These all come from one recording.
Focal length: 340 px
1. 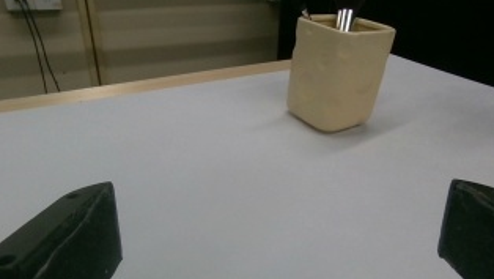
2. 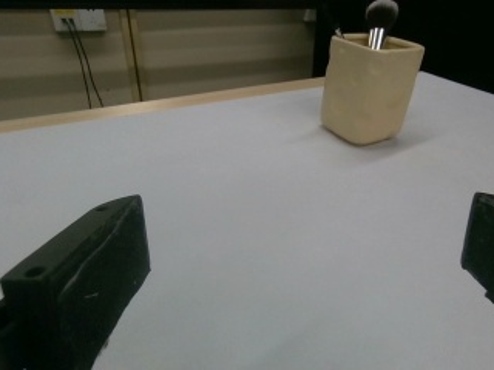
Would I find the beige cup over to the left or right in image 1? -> right
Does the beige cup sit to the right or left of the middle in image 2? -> right
